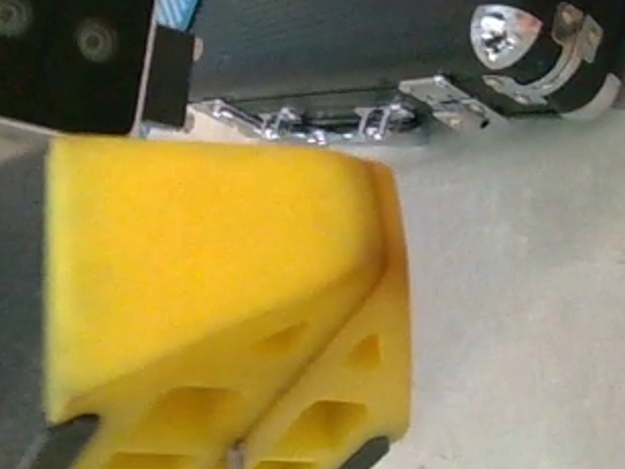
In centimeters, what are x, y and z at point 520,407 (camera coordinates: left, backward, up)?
(-7.4, -29.1, -6.2)

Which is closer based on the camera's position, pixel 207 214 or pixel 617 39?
pixel 207 214

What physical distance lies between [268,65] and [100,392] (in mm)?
330

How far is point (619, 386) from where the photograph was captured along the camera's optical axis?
26.4 cm

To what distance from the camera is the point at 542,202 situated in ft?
1.041

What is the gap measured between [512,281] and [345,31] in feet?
0.408

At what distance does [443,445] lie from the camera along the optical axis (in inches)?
12.33

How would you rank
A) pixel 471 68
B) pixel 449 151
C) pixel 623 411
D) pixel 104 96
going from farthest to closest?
pixel 449 151
pixel 471 68
pixel 623 411
pixel 104 96

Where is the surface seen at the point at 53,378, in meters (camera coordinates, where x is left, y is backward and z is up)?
(0.026, -0.078, -0.015)

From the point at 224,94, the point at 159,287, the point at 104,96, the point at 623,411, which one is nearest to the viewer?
the point at 159,287

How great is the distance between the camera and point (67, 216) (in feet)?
0.282

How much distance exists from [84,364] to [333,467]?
0.044m

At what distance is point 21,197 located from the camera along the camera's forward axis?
0.319 ft

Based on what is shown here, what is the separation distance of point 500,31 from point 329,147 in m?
0.187

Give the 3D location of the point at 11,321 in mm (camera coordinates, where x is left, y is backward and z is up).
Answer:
(36, -93, -10)

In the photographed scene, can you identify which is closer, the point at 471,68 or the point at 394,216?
the point at 394,216

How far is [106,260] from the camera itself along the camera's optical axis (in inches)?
3.24

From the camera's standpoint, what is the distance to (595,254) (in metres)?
0.289

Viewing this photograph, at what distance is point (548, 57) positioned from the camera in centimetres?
27.1

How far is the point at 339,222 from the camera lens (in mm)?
82

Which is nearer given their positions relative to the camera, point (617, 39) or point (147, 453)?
point (147, 453)

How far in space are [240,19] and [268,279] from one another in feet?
1.246
